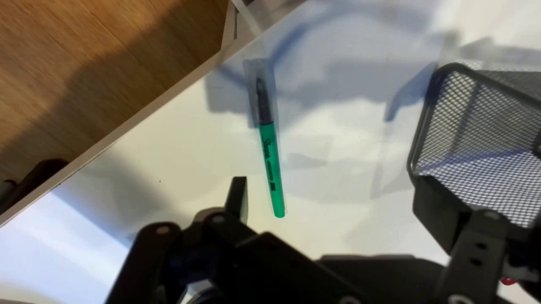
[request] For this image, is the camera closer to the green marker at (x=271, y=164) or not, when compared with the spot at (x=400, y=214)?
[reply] Yes
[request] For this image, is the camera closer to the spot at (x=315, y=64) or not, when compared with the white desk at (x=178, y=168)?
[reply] Yes
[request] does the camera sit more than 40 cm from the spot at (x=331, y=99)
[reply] No
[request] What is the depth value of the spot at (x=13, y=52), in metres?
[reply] Approx. 0.863 m
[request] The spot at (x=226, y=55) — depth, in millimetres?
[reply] Approx. 191 mm
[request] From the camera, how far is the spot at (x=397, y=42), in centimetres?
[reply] Approx. 19.0 cm
